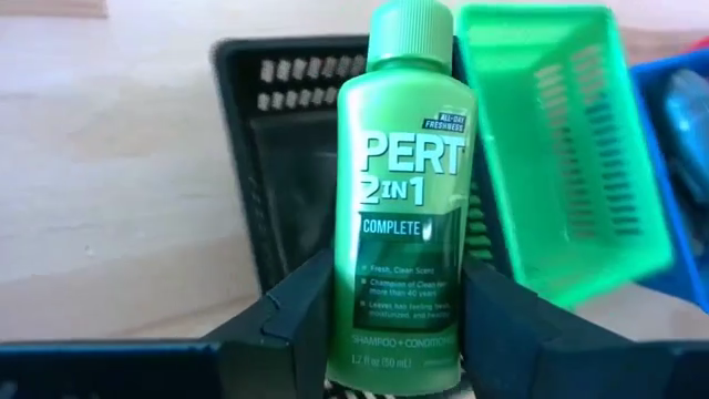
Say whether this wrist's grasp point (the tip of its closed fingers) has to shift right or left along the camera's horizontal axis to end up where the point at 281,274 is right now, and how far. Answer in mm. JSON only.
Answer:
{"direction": "left", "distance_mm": 54}

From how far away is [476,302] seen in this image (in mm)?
80

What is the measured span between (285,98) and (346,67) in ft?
0.126

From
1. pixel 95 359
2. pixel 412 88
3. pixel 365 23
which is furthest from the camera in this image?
pixel 365 23

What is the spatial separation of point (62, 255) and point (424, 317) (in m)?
0.188

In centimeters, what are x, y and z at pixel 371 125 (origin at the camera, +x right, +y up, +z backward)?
(0.3, 1.8, -8.5)

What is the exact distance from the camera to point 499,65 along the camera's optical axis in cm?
25.7

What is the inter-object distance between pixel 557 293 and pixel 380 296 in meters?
0.157

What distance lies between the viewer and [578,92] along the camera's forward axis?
238 millimetres

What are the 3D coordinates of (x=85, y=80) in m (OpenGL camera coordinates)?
(-0.142, 0.064, -0.186)

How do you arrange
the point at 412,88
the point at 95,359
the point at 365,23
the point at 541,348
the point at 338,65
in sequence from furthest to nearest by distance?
the point at 365,23
the point at 338,65
the point at 412,88
the point at 541,348
the point at 95,359

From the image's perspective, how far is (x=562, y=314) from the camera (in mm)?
67

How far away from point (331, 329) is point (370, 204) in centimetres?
3.3

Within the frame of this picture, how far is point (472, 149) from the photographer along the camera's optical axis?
0.294 ft

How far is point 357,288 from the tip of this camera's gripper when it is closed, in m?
0.027

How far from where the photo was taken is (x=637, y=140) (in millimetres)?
211

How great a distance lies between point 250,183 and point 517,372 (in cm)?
13.2

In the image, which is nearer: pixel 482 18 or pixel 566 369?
pixel 566 369

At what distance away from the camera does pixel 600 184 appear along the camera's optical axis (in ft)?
0.775

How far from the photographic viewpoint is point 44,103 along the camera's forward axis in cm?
17.8

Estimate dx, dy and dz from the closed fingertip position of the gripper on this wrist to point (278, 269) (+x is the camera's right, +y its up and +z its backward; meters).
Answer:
(-0.056, -0.019, -0.097)

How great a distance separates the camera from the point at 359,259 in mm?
85

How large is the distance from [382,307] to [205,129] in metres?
0.170

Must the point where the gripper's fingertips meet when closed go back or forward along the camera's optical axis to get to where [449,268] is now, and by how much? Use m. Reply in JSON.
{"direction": "back", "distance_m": 0.025}

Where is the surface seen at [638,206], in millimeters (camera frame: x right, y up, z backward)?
(171, -2, -216)

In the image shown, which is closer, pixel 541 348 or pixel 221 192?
pixel 541 348

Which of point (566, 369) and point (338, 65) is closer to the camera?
point (566, 369)
